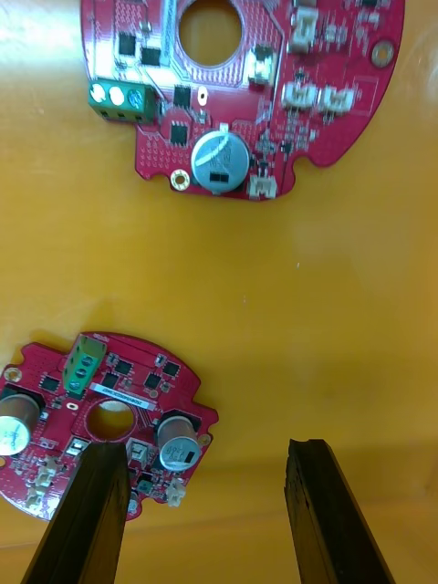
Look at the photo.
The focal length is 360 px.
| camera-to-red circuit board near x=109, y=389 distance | 15 centimetres |
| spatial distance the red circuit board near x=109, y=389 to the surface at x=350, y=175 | 12 centimetres |
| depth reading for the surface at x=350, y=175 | 13 centimetres |
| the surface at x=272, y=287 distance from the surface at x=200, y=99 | 7 centimetres |
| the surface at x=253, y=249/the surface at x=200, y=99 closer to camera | the surface at x=200, y=99 |
